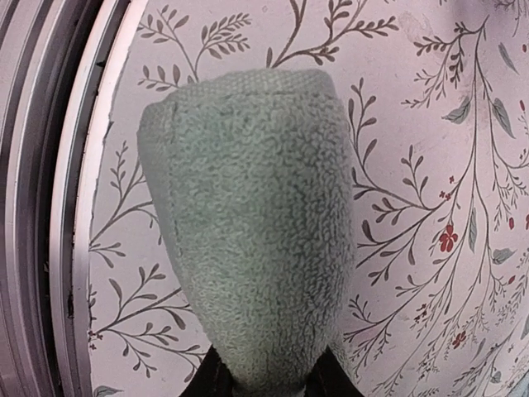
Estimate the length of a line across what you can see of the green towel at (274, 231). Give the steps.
True size ≈ 4.7 cm
Edge pixels: (171, 261), (351, 209)
Size in pixels = sqrt((351 - 171)^2 + (261 - 209)^2) = 187 px
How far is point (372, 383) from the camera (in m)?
0.146
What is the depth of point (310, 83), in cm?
5.9
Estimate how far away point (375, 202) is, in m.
0.127
